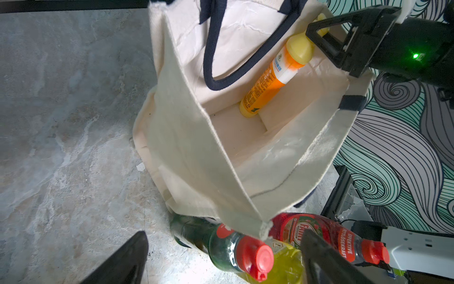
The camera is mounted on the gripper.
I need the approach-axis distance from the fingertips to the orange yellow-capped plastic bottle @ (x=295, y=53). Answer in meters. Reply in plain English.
Along where the gripper points, the separation between its tips and the orange yellow-capped plastic bottle @ (x=295, y=53) is 0.254m.
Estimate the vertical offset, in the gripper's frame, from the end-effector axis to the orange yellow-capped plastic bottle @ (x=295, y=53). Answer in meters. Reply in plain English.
The up/down move of the end effector in its own frame that lines it up with the orange yellow-capped plastic bottle @ (x=295, y=53) is 0.096m up.
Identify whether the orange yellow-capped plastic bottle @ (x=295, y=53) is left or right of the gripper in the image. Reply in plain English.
Measured against the claw, the orange yellow-capped plastic bottle @ (x=295, y=53) lies right.
